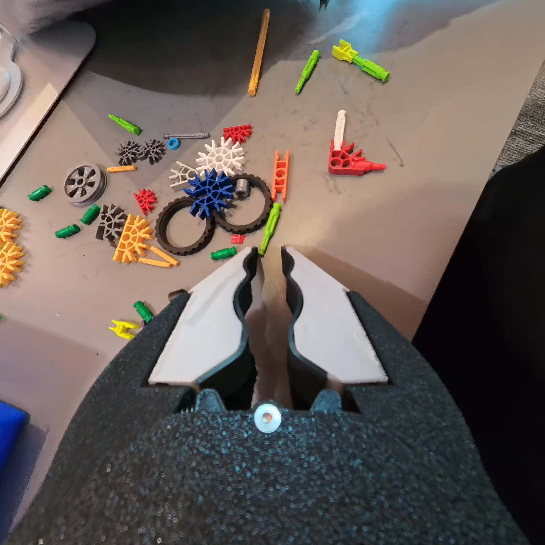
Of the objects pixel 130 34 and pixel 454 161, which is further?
pixel 130 34

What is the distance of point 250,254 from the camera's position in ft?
0.402

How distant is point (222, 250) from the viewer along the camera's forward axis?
15.5 cm

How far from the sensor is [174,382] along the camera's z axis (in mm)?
62

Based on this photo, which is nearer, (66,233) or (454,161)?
(454,161)

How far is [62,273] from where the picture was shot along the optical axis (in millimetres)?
181

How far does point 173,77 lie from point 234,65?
0.193ft

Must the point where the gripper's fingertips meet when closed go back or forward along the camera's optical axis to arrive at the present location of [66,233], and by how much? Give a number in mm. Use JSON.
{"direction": "forward", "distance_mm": 32}

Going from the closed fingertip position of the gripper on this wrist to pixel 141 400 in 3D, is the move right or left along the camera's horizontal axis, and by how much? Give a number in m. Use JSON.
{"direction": "left", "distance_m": 0.034}

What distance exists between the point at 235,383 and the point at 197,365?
0.046ft

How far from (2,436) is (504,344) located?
0.294 meters

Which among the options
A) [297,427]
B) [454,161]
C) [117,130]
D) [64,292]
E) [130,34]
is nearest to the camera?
[297,427]

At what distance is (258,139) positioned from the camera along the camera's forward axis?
0.178 meters

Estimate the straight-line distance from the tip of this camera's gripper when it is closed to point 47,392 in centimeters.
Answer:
18.7

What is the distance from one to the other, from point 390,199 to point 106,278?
0.211 m

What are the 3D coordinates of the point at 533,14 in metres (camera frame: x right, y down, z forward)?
(0.183, -0.181, 0.161)

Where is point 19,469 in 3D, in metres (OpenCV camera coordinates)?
(-0.167, 0.130, 0.151)

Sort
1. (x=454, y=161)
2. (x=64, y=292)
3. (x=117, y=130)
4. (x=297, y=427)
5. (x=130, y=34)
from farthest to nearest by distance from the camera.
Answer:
(x=130, y=34)
(x=117, y=130)
(x=64, y=292)
(x=454, y=161)
(x=297, y=427)

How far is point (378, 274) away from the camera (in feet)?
0.460

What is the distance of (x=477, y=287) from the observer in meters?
0.134

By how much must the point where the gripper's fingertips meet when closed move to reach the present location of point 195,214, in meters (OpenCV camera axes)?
(-0.055, -0.026, 0.011)

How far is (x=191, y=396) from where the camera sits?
0.061m

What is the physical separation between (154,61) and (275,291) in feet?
0.826

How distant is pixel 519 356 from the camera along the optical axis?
114mm

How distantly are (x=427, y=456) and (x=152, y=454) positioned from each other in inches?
2.23

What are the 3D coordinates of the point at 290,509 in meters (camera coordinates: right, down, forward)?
(0.003, 0.041, 0.039)
